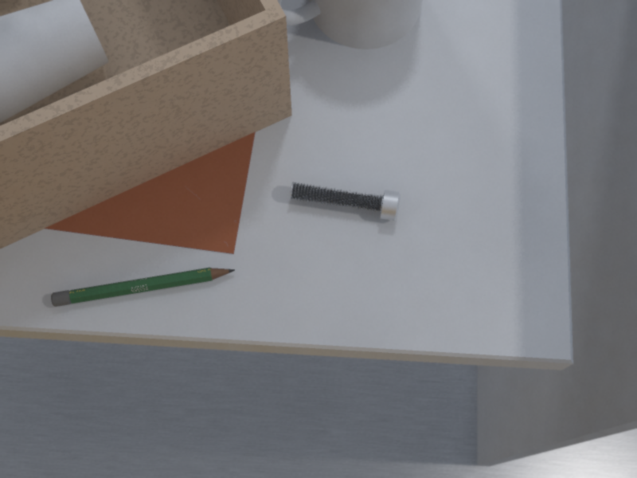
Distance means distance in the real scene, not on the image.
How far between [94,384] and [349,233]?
0.98 meters

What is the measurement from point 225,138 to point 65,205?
0.11 m

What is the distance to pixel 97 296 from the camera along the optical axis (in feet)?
1.72

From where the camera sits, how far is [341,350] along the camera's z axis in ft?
1.73

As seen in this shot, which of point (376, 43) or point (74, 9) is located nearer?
point (74, 9)

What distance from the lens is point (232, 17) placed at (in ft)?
1.86

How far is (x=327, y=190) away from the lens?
53.9cm

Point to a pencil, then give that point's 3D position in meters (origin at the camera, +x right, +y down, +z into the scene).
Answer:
[137,286], at (-0.112, 0.029, 0.524)

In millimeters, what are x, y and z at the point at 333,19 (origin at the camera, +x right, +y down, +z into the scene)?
(10, -145, 562)

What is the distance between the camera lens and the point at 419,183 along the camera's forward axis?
0.55m

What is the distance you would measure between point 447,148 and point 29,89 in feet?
0.88

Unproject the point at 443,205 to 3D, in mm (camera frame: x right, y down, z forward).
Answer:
(81, -22, 550)

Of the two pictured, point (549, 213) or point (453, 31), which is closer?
point (549, 213)

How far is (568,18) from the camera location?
0.97m

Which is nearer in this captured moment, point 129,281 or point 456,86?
point 129,281

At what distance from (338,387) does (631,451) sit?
0.48 m

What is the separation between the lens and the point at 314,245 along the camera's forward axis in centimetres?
54.1

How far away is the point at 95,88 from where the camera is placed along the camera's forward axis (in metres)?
0.44
